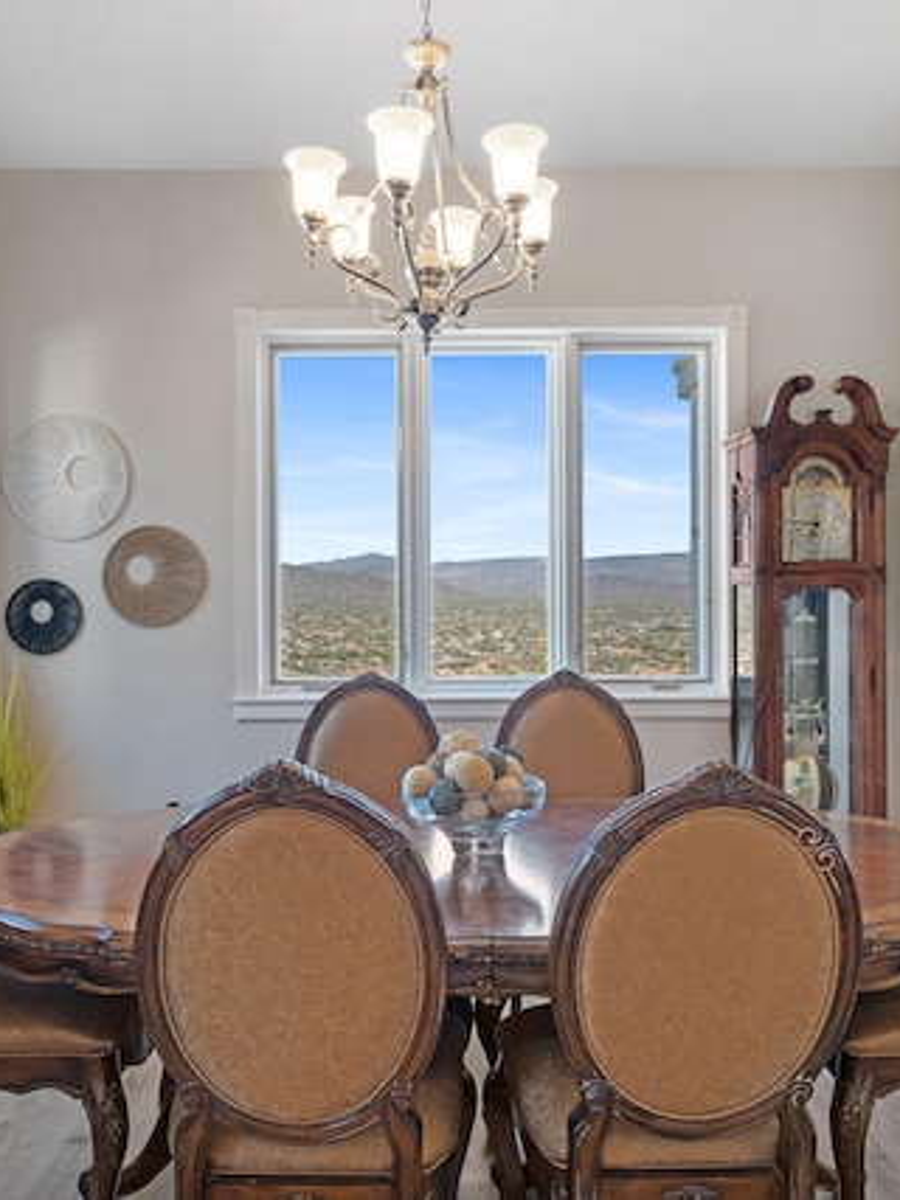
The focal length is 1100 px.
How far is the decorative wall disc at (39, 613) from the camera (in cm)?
411.7
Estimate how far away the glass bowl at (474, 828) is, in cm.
209.6
